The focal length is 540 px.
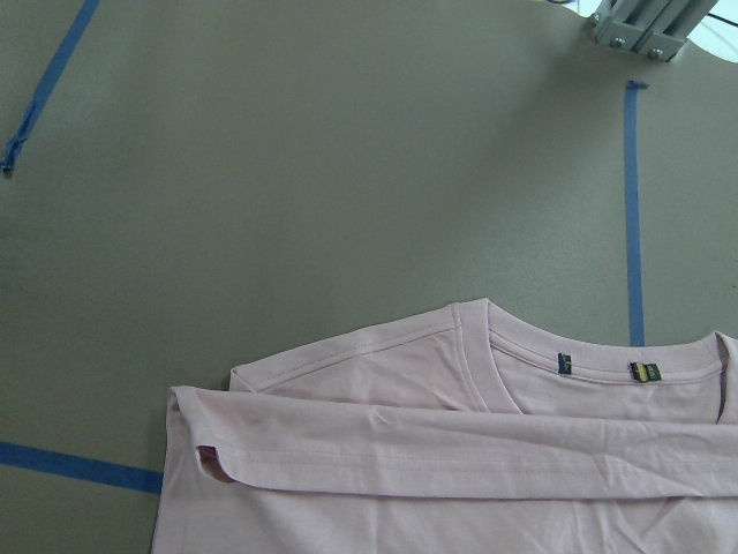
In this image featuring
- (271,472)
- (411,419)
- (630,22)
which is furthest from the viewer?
(630,22)

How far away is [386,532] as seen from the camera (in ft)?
0.888

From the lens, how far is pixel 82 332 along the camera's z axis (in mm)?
287

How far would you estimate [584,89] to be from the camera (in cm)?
41.1

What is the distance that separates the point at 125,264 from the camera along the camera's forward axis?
0.998 ft

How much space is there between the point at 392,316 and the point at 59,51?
0.279 metres

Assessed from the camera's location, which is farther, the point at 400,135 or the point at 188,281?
the point at 400,135

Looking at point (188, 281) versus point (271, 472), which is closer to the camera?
point (271, 472)

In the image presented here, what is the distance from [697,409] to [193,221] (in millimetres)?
325

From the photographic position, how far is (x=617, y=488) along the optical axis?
0.976ft

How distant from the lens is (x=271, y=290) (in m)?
0.312

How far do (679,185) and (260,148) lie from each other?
0.300 meters

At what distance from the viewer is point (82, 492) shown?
259 mm

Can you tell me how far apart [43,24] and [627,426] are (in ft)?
1.481

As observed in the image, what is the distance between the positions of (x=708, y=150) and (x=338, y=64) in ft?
0.941

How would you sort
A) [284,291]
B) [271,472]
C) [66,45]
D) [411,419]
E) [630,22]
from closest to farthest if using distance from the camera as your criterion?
[271,472], [411,419], [284,291], [66,45], [630,22]

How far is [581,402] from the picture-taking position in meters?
0.315

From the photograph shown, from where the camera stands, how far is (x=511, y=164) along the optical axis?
37.4cm

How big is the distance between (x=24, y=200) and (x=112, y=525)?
188mm

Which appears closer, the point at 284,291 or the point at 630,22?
the point at 284,291

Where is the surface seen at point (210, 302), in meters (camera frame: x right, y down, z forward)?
(-0.090, 0.013, 0.304)

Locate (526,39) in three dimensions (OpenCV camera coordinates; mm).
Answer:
(123, -188, 420)

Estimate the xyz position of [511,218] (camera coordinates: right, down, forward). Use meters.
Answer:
(0.094, -0.041, 0.357)
